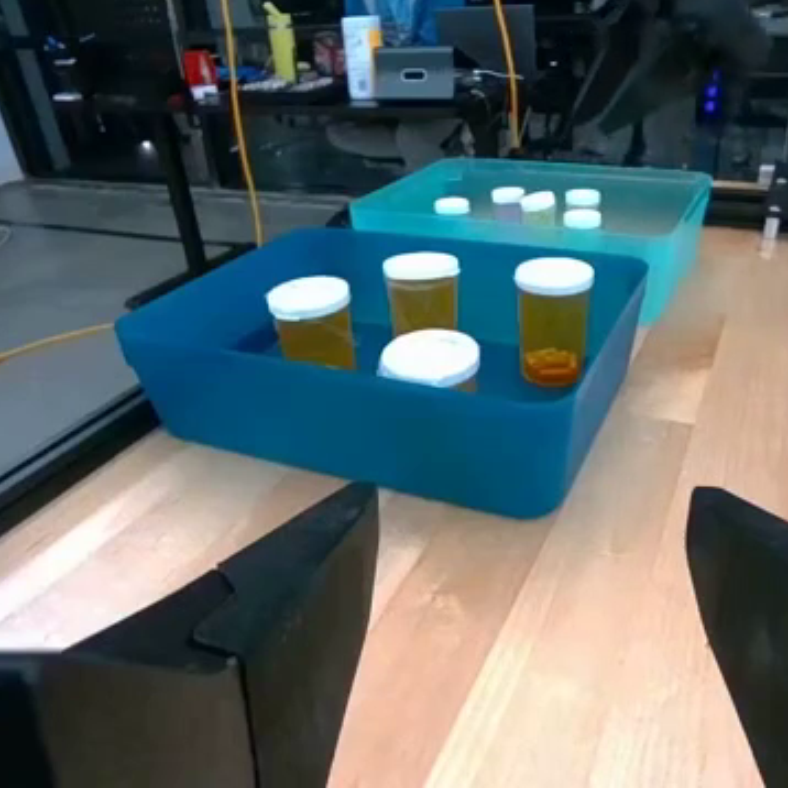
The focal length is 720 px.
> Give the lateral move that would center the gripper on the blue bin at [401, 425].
left: 4.3 centimeters
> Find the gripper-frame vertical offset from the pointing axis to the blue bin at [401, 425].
down: 6.5 centimeters
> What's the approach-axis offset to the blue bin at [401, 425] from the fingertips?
20.1 centimeters
